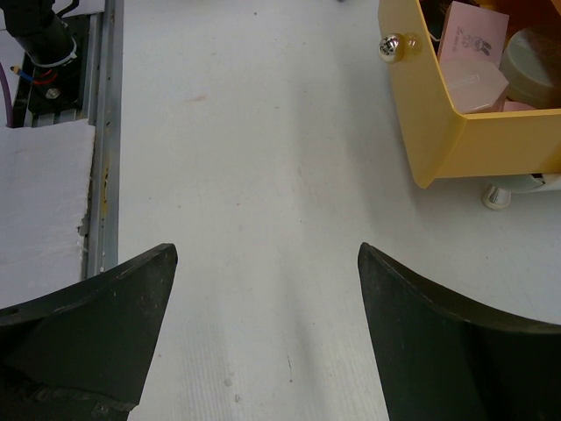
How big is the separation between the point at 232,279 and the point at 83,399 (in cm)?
25.9

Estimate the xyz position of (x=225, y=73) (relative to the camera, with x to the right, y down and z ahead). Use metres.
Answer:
(-0.076, -0.197, 0.473)

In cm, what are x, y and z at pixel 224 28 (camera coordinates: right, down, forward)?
(-8.5, -28.4, 51.8)

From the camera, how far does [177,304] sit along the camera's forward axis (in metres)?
0.333

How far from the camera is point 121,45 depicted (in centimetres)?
52.2

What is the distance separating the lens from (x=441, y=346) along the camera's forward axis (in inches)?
2.98

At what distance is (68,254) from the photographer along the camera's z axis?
1.190 feet

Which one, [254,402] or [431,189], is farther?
[431,189]

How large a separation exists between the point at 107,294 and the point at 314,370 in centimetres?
24.8

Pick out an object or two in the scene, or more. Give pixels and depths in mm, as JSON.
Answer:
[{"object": "yellow drawer", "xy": [447, 132], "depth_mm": 210}, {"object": "pink compact", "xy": [473, 44], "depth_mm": 293}, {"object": "pale green compact", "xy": [530, 53], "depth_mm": 276}]

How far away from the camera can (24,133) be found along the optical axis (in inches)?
17.61

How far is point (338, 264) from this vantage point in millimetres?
341

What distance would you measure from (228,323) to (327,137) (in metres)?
0.239

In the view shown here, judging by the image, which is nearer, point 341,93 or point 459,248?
point 459,248

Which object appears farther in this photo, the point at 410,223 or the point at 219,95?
the point at 219,95

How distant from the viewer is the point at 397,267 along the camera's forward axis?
11.6cm

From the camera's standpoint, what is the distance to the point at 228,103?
0.447m

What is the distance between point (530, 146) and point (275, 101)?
0.296 metres
